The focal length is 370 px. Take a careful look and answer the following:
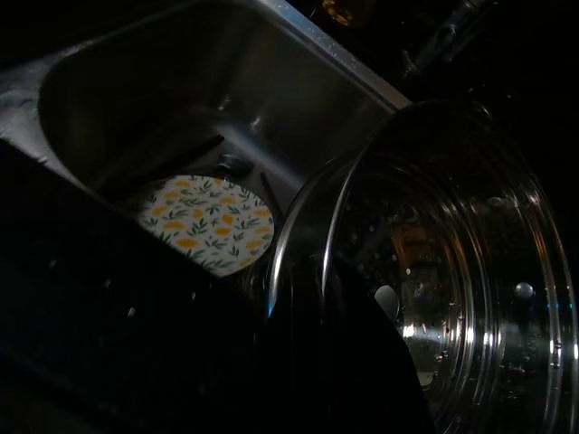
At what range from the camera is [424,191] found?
0.621 ft

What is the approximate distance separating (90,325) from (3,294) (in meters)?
0.029

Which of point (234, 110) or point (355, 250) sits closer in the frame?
point (355, 250)

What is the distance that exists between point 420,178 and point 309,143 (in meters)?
0.362

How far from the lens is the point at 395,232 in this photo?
0.623 ft

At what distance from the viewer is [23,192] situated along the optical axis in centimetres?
14.4

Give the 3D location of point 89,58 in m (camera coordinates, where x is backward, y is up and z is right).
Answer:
(-0.271, 0.113, -0.148)

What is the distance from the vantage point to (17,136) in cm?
19.6

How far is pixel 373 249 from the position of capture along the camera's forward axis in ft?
0.600

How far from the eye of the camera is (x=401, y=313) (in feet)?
0.625

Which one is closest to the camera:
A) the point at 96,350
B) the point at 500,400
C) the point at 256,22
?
the point at 96,350

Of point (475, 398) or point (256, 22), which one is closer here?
point (475, 398)

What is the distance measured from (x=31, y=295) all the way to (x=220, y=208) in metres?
0.316

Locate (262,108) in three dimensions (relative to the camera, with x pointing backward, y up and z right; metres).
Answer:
(-0.522, 0.145, -0.038)

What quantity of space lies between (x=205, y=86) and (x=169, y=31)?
0.425 ft

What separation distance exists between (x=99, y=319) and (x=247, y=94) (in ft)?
1.402

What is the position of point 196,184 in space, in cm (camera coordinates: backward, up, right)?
(-46.6, 3.2, -11.8)

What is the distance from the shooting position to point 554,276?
0.179 meters

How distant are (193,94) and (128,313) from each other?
40.1 centimetres

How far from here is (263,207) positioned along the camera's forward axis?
1.460ft

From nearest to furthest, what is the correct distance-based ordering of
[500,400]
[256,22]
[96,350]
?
[96,350]
[500,400]
[256,22]

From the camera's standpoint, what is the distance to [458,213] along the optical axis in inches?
7.68

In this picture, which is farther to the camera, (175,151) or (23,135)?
(175,151)
